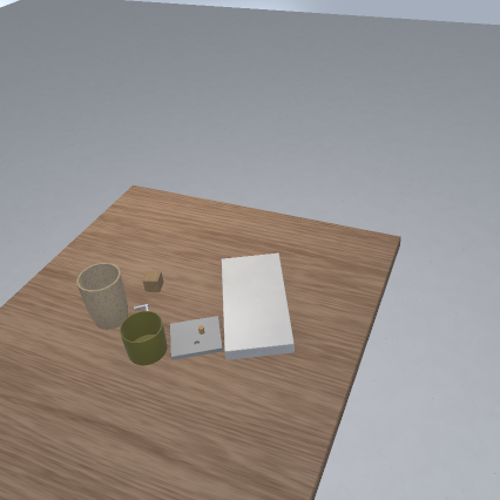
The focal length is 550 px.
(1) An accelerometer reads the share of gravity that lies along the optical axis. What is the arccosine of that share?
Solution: 51°
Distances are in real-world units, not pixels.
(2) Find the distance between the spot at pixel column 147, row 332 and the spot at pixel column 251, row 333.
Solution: 20.2 centimetres
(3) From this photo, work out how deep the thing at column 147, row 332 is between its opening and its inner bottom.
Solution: 5.9 centimetres
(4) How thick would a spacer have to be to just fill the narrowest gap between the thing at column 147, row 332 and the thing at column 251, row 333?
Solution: 10.6 centimetres
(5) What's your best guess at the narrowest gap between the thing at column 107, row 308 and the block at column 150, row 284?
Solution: 5.0 centimetres
